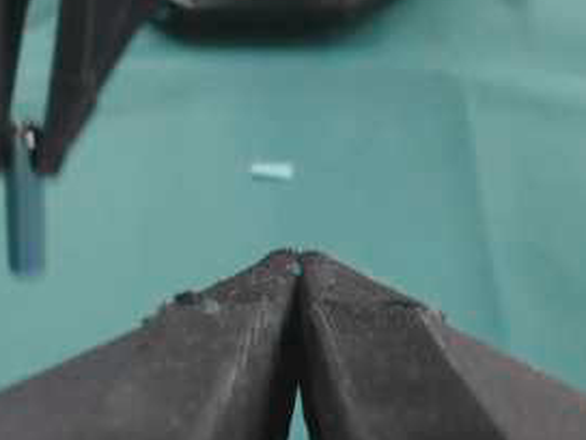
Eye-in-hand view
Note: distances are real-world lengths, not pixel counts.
* **point <46, 406> / point <233, 372> distance:** 1.3 cm.
* **Euclidean distance point <455, 249> to point <91, 246>:** 15.0 cm.
* **point <233, 372> depth:** 8.3 cm.
